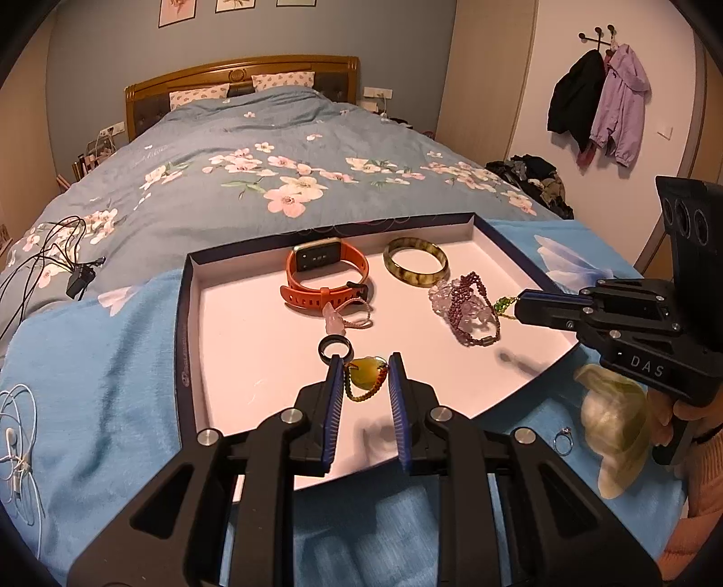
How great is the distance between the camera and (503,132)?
5.335 ft

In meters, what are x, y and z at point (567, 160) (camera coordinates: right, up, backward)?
(1.245, 0.802, -1.230)

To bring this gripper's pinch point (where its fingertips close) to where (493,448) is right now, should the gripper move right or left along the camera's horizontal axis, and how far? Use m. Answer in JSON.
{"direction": "right", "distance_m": 0.039}

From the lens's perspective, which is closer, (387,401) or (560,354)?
(387,401)

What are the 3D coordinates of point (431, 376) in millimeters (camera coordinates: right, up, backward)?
(44, -57, -175)

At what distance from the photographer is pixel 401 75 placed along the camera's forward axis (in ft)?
6.00

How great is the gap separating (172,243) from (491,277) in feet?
1.39

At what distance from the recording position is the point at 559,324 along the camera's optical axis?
0.447 feet

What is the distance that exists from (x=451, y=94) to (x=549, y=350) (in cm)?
259.8

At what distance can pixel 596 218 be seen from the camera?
1.15 metres

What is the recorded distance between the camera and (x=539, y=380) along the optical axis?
17.6cm

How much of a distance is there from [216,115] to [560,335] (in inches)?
68.95

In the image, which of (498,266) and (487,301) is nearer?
(487,301)

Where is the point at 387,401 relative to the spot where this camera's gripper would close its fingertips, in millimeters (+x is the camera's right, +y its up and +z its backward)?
(14, -32, -29)

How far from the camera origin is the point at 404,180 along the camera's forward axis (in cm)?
65.7

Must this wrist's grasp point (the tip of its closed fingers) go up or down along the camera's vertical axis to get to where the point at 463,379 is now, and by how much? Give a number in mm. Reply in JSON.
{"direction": "down", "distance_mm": 25}

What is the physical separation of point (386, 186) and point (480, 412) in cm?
54.1

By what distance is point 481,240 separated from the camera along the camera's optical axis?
11.61 inches

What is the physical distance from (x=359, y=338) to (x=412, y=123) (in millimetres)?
2606

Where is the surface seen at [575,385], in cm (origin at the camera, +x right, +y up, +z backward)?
(17.5, -7.8, -17.2)

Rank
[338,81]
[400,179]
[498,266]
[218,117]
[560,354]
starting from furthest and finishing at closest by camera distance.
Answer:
[338,81] > [218,117] > [400,179] > [498,266] > [560,354]

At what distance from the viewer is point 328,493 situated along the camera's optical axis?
0.12 meters

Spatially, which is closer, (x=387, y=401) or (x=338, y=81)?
(x=387, y=401)

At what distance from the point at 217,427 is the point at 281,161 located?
67.8 cm

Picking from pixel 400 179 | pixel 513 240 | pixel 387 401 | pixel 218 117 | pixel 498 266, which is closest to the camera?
pixel 387 401

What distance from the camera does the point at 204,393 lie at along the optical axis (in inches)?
5.70

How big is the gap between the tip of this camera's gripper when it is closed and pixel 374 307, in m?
0.09
